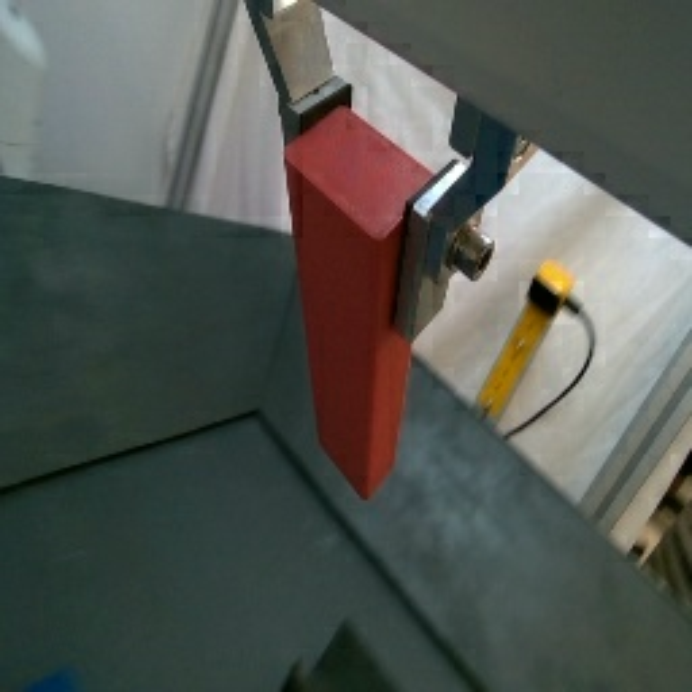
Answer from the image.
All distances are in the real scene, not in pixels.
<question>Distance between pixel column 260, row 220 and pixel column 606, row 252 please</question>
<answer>639 mm</answer>
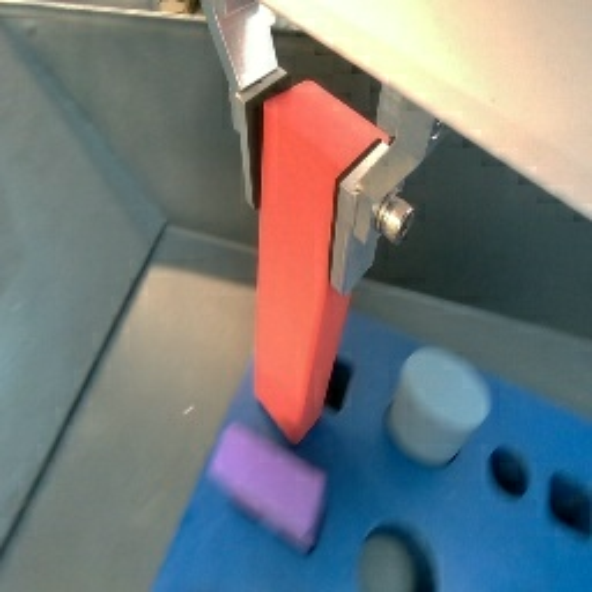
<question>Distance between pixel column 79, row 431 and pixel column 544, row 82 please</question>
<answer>337 mm</answer>
